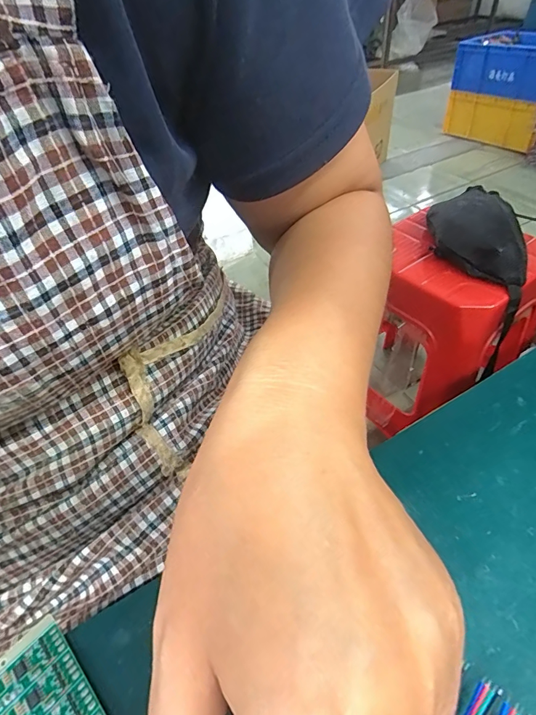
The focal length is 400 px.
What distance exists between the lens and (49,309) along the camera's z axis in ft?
0.469

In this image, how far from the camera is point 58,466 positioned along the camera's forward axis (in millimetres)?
210

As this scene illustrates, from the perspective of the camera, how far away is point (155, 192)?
150mm

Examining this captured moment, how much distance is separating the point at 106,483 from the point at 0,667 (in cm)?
8.4

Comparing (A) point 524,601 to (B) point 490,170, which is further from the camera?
(B) point 490,170

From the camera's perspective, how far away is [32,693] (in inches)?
5.66

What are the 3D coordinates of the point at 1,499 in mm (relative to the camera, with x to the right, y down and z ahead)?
(-136, 72, 204)

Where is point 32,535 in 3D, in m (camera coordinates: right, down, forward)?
(-0.124, 0.094, 0.210)

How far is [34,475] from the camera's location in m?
0.207

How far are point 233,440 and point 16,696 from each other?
5.07 inches

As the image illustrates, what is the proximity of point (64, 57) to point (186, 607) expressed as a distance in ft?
0.523

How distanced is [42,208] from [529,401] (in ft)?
0.801

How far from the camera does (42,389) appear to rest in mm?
169

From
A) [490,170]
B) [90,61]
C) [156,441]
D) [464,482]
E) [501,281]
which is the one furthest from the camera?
[490,170]

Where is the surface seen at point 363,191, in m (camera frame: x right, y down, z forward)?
(0.059, -0.104, 0.246)

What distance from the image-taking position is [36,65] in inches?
4.51

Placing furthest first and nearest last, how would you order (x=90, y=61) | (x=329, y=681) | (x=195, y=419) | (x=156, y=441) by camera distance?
(x=195, y=419) → (x=156, y=441) → (x=90, y=61) → (x=329, y=681)

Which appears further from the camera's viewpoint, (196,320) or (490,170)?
(490,170)

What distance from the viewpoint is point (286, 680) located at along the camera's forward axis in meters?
0.083

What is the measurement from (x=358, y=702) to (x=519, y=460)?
15.4 cm

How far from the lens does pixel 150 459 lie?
0.761 ft

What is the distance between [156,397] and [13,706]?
14.1 cm

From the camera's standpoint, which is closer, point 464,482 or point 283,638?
point 283,638
